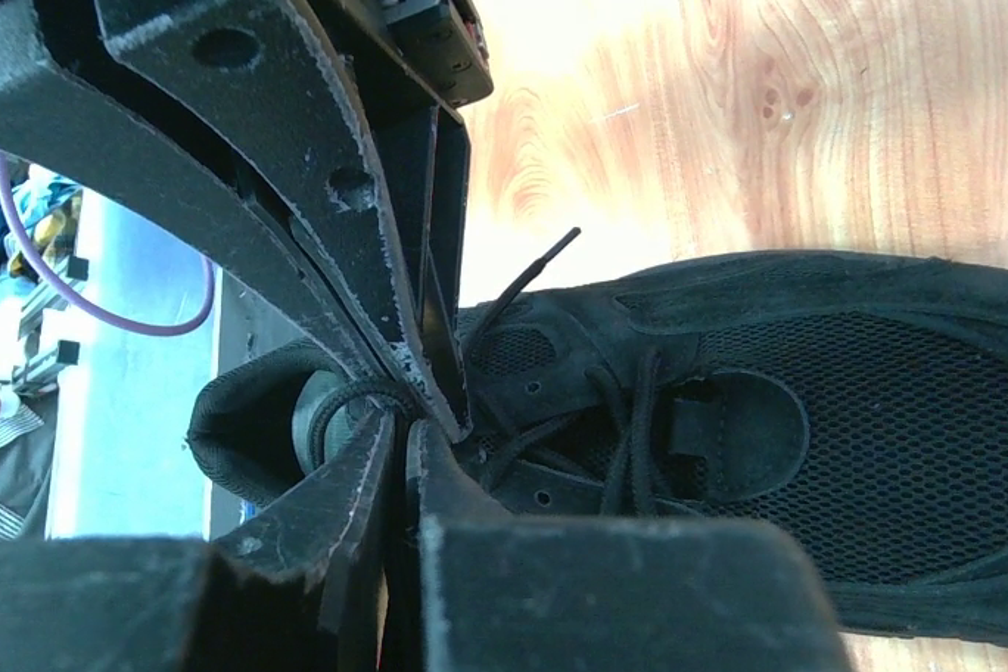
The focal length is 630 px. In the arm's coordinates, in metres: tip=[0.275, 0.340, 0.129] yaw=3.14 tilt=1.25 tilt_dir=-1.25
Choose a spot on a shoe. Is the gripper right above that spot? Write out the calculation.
Shoe: pixel (809, 391)
Spot straight below the gripper: (633, 453)
Gap right in the picture ≈ 0.076 m
Gap up in the picture ≈ 0.004 m
Picture right, in the arm's axes = (cos(yaw), sin(yaw)) = (cos(3.14), sin(3.14)) = (-1.000, 0.002)
Picture up, in the arm's axes = (-sin(yaw), cos(yaw)) = (-0.002, -1.000)
Move = gap right × picture right + gap up × picture up = 0.076 × (-1.000, 0.002) + 0.004 × (-0.002, -1.000) = (-0.076, -0.004) m
Target = tip + move = (0.275, 0.340) + (-0.076, -0.004) = (0.199, 0.336) m
Distance to move = √((-0.076)² + (-0.004)²) = 0.076 m
Lined up (within 0.02 m)? 0.076 ≥ 0.02, so no
